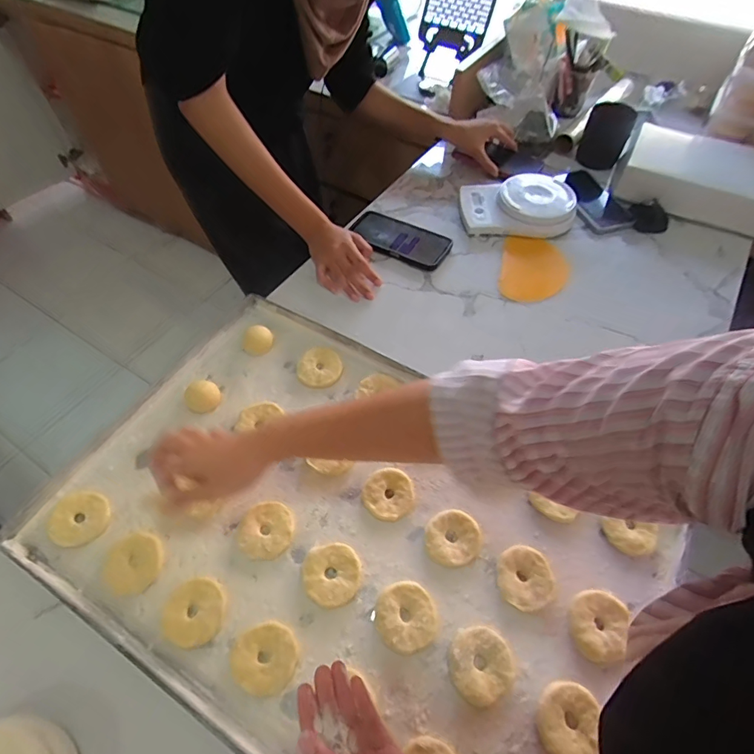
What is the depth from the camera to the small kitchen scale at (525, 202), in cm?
76.8
